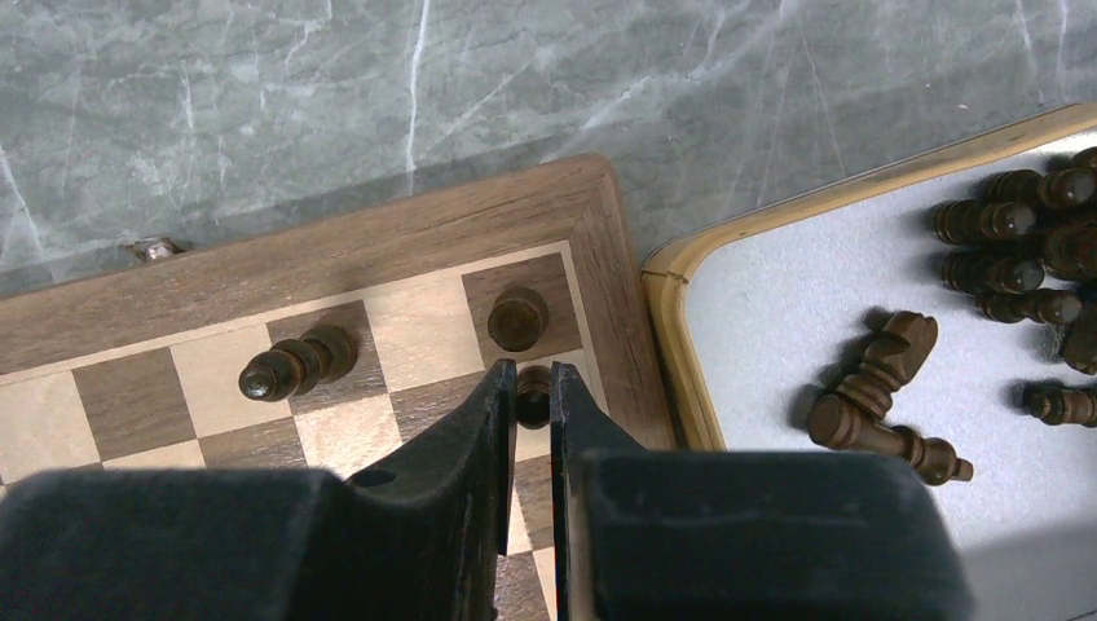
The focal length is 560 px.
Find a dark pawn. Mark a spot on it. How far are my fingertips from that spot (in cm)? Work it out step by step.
Where the fingertips would meet: at (536, 378), depth ~ 14.9 cm
Dark pawn: at (307, 361), depth ~ 14.4 cm
Ahead = object depth - fingertip depth = 14.4 - 14.9 = -0.5 cm
Right of the fingertips ~ -5.9 cm
Down from the fingertips ~ -0.5 cm
Straight-line distance = sqrt(ahead**2 + right**2 + down**2) = sqrt((-0.5)**2 + (-5.9)**2 + (-0.5)**2) = 5.9 cm
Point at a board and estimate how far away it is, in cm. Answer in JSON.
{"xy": [139, 339], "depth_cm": 16.9}
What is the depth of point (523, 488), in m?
0.176
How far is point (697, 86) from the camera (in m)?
0.191
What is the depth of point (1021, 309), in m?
0.179
